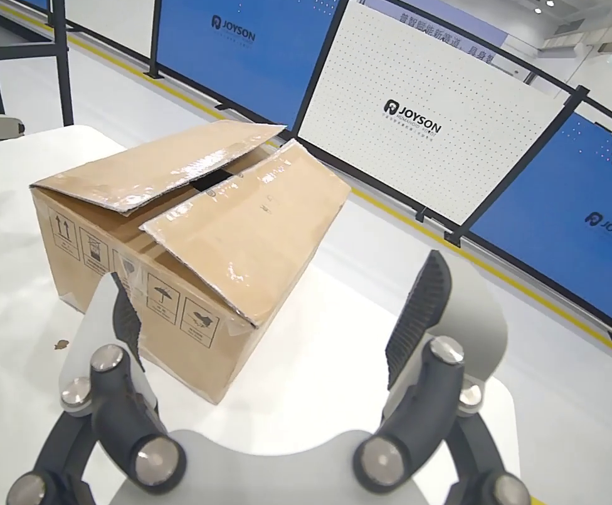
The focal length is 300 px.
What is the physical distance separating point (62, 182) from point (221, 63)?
8.433 feet

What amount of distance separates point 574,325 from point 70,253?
9.504 feet

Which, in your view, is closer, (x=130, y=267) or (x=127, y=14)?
(x=130, y=267)

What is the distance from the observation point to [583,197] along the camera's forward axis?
2.053 metres

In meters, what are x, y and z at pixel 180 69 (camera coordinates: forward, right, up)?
(2.435, -1.076, 1.531)

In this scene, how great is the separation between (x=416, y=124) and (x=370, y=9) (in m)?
0.804

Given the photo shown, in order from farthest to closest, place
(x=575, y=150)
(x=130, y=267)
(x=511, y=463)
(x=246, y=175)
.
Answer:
(x=575, y=150), (x=511, y=463), (x=246, y=175), (x=130, y=267)

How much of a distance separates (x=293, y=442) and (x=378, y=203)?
2151mm

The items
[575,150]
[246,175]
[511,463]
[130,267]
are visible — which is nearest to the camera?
[130,267]

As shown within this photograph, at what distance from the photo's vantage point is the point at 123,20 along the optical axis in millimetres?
2314

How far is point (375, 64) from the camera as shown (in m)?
2.044

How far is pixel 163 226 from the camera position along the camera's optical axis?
226 mm

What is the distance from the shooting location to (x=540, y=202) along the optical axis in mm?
2163

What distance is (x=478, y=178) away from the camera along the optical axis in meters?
2.220

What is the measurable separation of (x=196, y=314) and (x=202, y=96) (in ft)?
9.242

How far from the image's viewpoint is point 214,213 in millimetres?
267

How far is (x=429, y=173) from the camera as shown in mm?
2306

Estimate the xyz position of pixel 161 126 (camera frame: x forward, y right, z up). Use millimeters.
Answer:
(1960, -995, 829)

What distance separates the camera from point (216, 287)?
22.3 cm

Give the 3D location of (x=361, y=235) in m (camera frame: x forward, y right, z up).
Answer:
(1.930, 0.328, 0.070)

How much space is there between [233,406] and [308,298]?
19.9cm

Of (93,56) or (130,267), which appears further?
(93,56)

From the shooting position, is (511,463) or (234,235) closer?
(234,235)
